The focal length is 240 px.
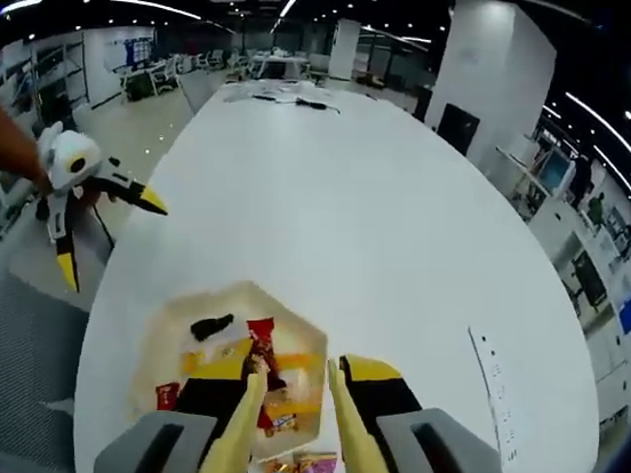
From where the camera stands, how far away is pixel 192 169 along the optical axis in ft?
1.609

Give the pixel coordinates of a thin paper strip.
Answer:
(500,393)

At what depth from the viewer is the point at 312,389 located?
210 millimetres

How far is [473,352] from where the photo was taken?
29.1 cm

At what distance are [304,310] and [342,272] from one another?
0.088m

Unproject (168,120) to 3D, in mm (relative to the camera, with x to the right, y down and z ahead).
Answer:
(-2127, -1775, 2801)

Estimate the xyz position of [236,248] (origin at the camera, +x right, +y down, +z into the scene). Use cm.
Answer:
(-12.1, 1.8, 35.3)

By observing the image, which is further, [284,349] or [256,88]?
[256,88]

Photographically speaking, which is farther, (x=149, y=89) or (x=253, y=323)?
(x=149, y=89)

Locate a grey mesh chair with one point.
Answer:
[6, 371]

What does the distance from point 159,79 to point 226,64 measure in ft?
5.734

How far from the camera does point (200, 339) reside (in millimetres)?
225

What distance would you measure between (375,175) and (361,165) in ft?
0.170

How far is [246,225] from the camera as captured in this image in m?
0.392

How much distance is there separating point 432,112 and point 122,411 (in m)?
3.466

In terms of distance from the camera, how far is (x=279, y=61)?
4.212 metres

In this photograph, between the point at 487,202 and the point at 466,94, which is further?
the point at 466,94

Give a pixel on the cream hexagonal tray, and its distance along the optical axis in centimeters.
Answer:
(182,305), 24.4 centimeters

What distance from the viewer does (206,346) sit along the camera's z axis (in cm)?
21.8

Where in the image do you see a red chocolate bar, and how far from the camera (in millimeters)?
[263,337], 244 millimeters

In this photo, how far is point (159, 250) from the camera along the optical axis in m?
0.321
